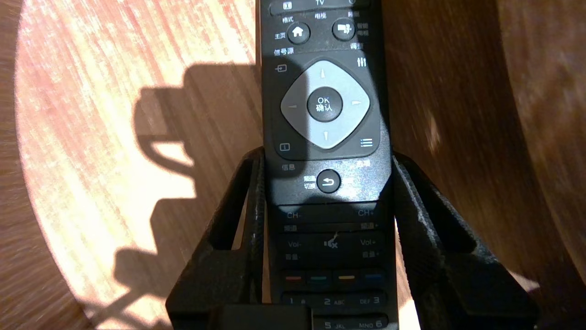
Of the surface at <282, 85> and the surface at <228, 136>, the one with the larger depth is the surface at <228, 136>.
Of the surface at <553, 264> and the surface at <17, 19>, the one sitting further away is the surface at <553, 264>.
Between the surface at <236, 68> and the surface at <359, 32>, the more distant from the lens is the surface at <236, 68>.
